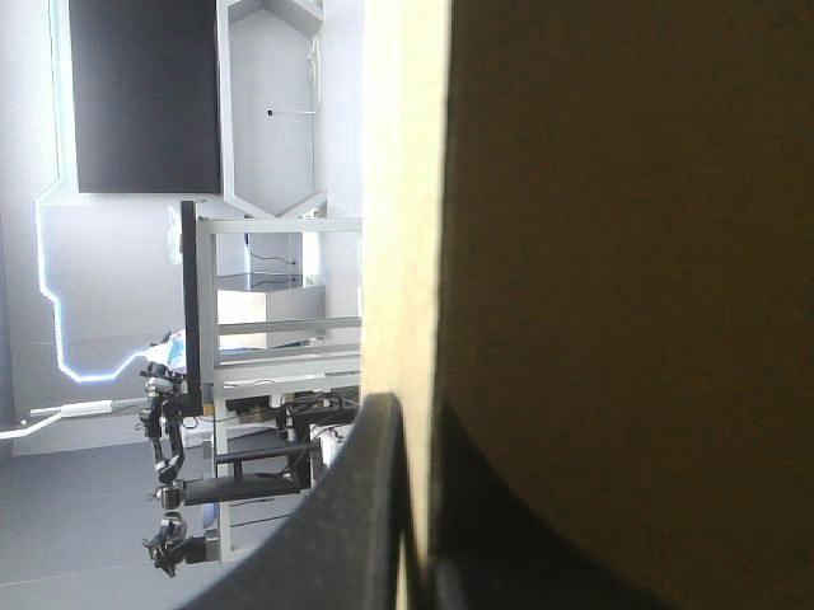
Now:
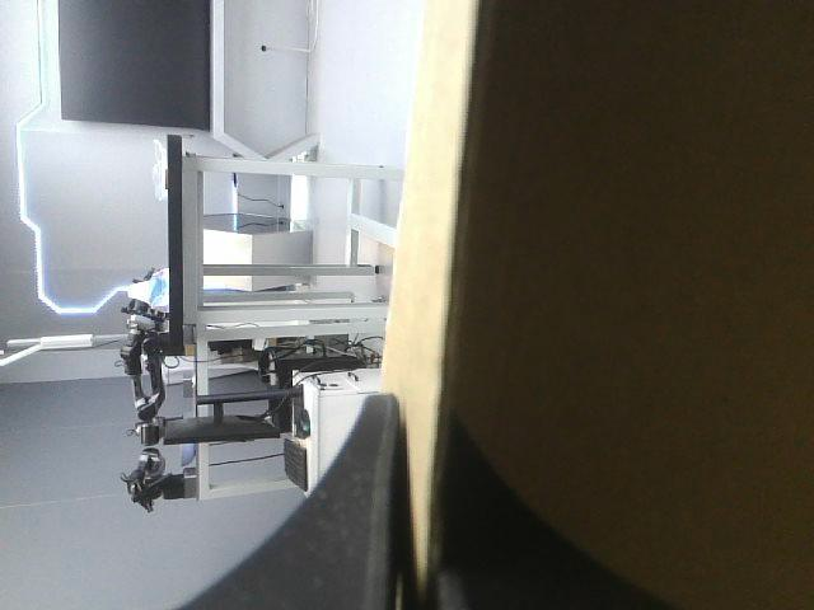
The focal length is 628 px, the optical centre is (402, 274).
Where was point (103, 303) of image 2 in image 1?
[122, 368]
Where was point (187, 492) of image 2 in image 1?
[209, 555]
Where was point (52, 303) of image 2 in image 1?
[72, 372]
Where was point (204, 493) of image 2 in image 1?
[225, 556]
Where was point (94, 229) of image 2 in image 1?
[112, 296]
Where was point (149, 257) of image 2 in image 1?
[166, 320]
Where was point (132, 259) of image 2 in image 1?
[150, 324]
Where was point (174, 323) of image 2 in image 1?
[192, 383]
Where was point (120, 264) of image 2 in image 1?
[137, 330]
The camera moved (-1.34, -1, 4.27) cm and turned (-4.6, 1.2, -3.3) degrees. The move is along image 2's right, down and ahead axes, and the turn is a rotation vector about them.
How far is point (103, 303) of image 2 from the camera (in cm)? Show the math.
Match in image 1: (122, 368)
Lens distortion: small
With the camera's turn undone = (122, 368) rotated by (4.6, -1.2, 3.3) degrees = (105, 301)
Parallax in x = 105 − 103 = 2 px, too small to triangulate
Depth ≈ 499.4 cm
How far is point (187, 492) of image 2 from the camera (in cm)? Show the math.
Match in image 1: (209, 555)
Lens distortion: small
With the camera's turn undone = (209, 555) rotated by (4.6, -1.2, 3.3) degrees = (187, 487)
Parallax in y = 487 − 492 = -5 px, too small to triangulate
Depth ≈ 312.1 cm
